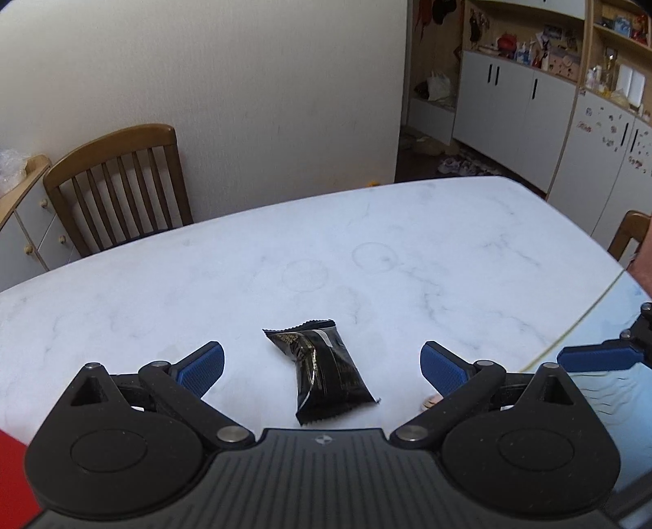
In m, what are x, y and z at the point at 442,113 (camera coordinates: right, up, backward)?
(1.042, 1.364, -2.253)

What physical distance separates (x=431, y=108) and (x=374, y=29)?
1.84 m

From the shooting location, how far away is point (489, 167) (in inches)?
81.38

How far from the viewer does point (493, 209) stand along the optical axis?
0.37 m

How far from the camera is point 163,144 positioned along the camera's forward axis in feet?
2.33

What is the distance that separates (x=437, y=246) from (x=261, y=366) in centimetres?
21.7

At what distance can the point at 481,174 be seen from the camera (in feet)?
6.63

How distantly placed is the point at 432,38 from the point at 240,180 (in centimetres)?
250.2

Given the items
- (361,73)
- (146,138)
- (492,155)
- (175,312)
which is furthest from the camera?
(492,155)

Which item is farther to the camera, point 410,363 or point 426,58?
point 426,58

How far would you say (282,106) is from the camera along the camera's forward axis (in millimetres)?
894

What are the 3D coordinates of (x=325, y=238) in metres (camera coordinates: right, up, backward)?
(0.003, 0.034, -0.321)

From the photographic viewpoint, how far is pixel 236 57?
729 mm

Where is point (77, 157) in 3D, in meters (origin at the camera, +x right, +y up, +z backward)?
(-0.710, 0.326, -0.622)

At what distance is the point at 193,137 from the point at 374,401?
3.058 feet

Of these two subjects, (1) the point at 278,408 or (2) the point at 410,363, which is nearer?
(1) the point at 278,408

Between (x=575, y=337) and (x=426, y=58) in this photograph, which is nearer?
(x=575, y=337)

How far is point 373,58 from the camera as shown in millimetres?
887

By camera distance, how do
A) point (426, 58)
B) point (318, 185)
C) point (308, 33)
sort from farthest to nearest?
1. point (426, 58)
2. point (318, 185)
3. point (308, 33)

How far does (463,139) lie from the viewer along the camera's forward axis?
216.4cm

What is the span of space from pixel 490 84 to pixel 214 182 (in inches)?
80.00

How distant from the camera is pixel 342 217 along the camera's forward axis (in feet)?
1.15

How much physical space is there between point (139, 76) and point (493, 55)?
2.31m
